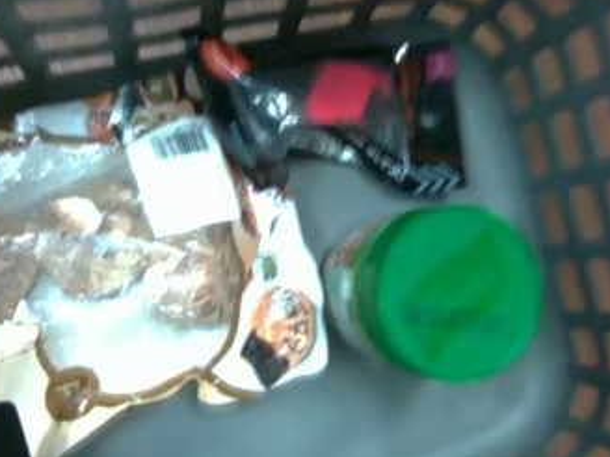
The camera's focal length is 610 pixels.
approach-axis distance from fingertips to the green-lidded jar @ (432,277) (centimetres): 11.5
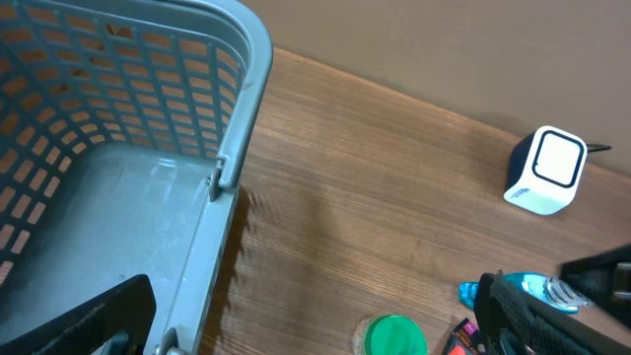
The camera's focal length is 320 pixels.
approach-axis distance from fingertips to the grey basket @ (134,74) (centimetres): 27.8
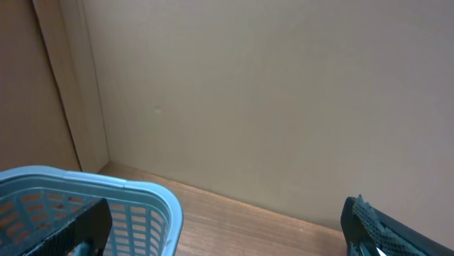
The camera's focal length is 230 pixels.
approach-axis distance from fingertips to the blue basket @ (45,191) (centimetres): 22.2
